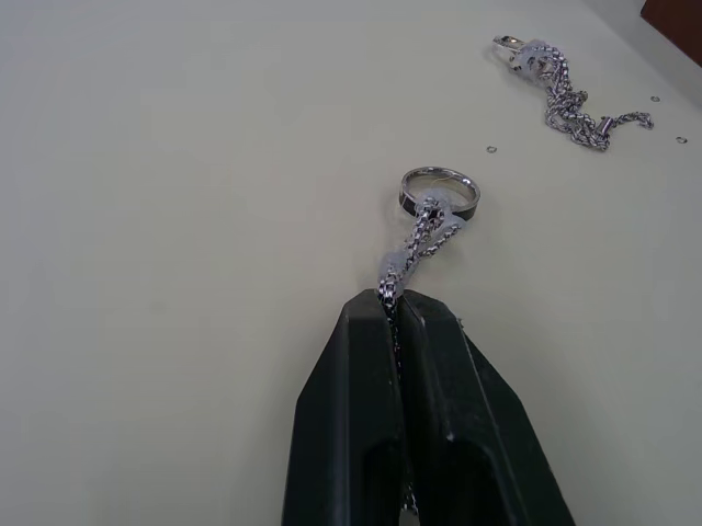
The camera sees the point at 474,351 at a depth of 74mm.
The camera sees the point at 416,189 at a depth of 130mm.
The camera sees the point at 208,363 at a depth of 98mm.
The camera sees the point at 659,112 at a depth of 160mm.
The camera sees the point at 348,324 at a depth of 80mm.
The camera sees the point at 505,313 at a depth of 107mm.
